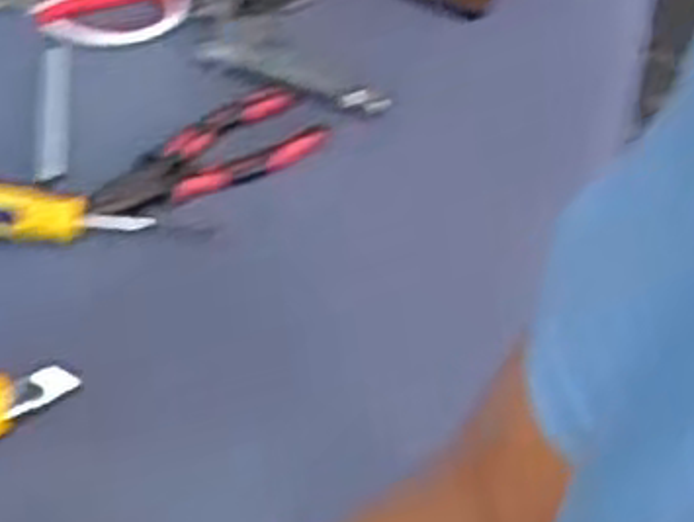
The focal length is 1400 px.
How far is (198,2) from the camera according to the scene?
0.921 metres

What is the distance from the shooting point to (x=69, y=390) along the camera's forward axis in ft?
2.542

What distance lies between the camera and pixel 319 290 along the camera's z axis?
0.825m

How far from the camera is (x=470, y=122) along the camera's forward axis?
0.884 metres

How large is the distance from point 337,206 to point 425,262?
62mm

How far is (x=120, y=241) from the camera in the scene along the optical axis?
2.695 ft

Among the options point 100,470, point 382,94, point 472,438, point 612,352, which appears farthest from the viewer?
point 382,94

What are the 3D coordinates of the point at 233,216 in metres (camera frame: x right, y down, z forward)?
(-0.067, -0.027, 0.834)

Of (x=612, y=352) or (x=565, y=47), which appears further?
(x=565, y=47)

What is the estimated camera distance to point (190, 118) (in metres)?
0.869

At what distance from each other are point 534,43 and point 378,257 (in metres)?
0.190

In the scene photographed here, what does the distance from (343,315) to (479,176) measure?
4.94 inches

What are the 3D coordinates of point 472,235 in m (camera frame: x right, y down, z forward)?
(0.075, -0.015, 0.855)

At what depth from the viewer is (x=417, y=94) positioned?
89.3 cm

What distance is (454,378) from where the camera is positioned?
840 millimetres

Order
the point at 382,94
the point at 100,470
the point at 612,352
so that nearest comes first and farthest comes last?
the point at 612,352
the point at 100,470
the point at 382,94

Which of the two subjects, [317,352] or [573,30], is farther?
[573,30]

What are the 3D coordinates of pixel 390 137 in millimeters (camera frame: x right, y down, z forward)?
(26, -76, 875)

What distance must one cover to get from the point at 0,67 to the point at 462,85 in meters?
0.294

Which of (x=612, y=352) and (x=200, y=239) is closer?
(x=612, y=352)

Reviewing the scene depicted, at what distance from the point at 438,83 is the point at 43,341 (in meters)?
0.299

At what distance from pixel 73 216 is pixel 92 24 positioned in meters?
0.149

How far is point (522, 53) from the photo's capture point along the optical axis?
3.015 ft
